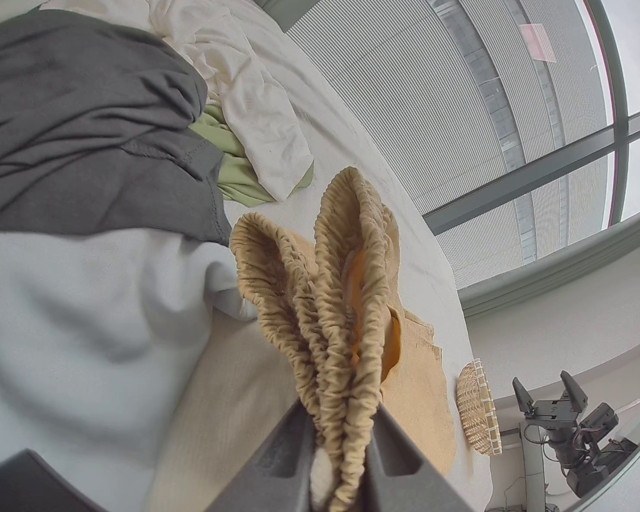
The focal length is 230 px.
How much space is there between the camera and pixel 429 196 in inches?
51.76

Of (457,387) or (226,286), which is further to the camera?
(457,387)

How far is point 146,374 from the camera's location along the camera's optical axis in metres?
0.08

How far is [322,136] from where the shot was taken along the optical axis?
41.2cm

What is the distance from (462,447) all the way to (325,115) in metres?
0.85

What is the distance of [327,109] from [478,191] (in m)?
1.18

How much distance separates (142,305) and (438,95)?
1.33m

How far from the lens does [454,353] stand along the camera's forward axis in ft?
1.91

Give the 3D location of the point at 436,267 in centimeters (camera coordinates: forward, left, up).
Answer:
(85.0, -47.2, -4.0)

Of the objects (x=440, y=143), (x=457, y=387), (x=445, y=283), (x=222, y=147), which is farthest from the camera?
(x=440, y=143)

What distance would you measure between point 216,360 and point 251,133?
197 millimetres

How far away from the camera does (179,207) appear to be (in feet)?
0.37

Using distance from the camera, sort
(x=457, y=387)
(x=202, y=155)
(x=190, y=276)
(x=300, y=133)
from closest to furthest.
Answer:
(x=190, y=276) < (x=202, y=155) < (x=300, y=133) < (x=457, y=387)

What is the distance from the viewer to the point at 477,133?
985 millimetres

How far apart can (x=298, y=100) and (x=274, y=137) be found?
0.795ft

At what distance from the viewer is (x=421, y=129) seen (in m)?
1.04

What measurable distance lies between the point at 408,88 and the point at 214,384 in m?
1.29

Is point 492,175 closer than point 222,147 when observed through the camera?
No

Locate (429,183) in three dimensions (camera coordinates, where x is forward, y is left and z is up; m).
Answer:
(1.253, -0.657, 0.448)

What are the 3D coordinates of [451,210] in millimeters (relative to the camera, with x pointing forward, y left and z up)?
(1295, -830, 302)

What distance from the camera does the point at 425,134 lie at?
105.7cm

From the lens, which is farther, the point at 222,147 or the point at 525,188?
the point at 525,188

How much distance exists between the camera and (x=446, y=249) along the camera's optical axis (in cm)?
147.5
